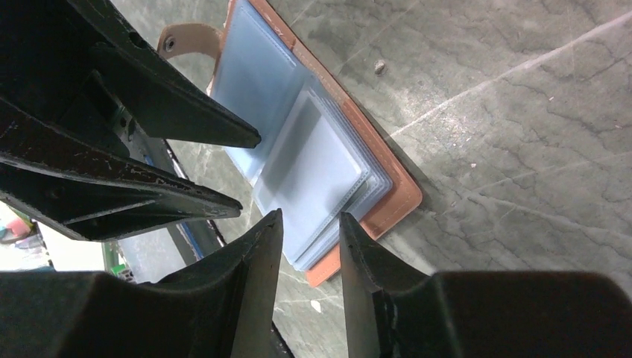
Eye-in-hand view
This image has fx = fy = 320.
[INFO] camera-nearest of the surface at (408, 160) and the surface at (248, 195): surface at (408, 160)
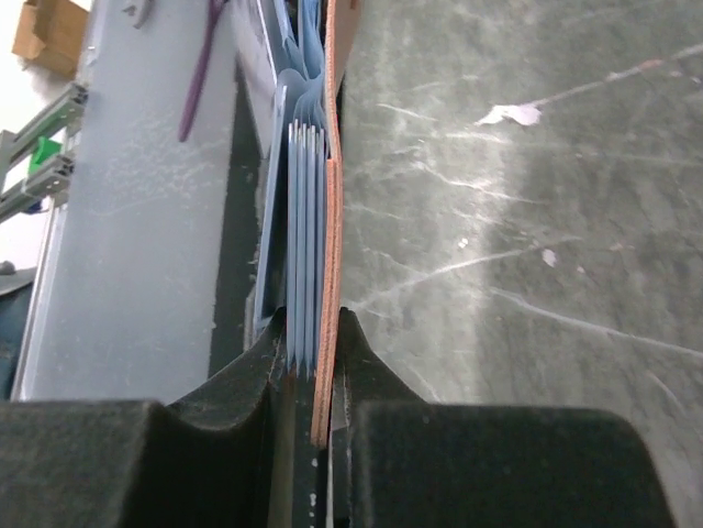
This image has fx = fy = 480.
[INFO] camera-nearest of the surface at (281, 495) and the surface at (535, 164): surface at (281, 495)
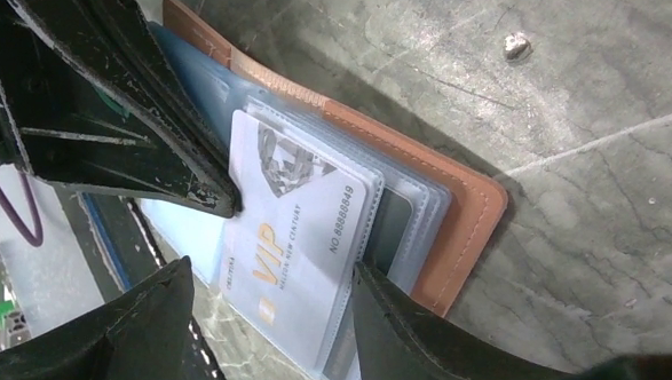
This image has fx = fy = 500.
[INFO] camera-nearest of the surface at (317, 74) and the surface at (425, 115): surface at (425, 115)
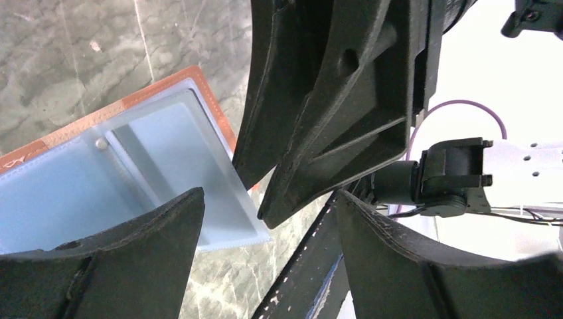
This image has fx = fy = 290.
[INFO] camera-nearest of the surface at (348, 216) and the surface at (366, 140): surface at (348, 216)
